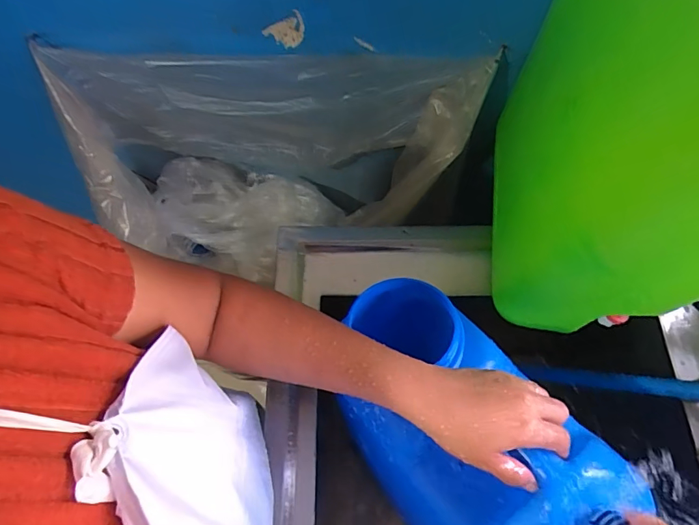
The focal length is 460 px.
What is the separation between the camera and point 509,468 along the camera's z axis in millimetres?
361

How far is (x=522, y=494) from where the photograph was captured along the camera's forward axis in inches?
14.48

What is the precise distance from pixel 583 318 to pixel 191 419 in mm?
396

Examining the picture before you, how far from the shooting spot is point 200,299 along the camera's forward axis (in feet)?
1.254

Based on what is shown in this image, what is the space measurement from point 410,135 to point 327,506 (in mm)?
640

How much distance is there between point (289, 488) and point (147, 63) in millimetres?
575

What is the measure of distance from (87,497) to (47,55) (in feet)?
2.026

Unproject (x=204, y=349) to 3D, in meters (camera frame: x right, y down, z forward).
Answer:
(-0.123, 0.073, 0.387)

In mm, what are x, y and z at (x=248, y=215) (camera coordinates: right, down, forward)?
(-172, -81, 784)

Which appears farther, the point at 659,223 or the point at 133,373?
the point at 659,223

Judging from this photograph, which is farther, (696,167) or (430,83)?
(430,83)

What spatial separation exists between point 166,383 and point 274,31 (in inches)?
18.15

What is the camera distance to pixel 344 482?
2.663ft

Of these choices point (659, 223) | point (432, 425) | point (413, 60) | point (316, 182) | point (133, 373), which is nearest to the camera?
point (133, 373)

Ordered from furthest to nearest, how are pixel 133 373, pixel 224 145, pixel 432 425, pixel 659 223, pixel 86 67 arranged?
pixel 224 145
pixel 86 67
pixel 432 425
pixel 659 223
pixel 133 373

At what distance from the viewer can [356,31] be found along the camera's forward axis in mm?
584

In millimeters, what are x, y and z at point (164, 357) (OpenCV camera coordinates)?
(-121, 62, 300)

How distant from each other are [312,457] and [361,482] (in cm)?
25.0

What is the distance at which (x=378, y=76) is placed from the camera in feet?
1.929

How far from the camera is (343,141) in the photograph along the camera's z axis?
691 mm

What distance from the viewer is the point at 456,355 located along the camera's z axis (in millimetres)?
464

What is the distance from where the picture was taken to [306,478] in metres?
0.601
